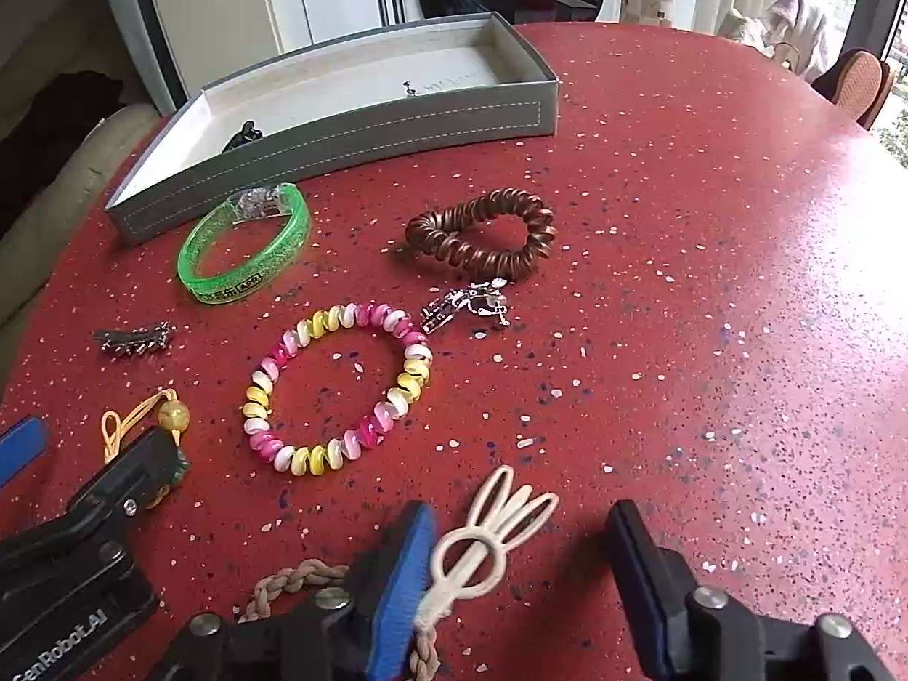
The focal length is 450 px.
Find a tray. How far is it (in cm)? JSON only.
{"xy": [357, 124], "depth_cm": 19.0}
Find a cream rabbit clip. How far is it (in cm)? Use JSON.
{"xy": [487, 546], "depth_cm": 12.2}
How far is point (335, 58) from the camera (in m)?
0.290
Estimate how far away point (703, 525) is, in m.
0.125
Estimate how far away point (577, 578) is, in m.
0.119
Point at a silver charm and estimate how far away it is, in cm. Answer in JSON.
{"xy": [469, 306], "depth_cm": 15.6}
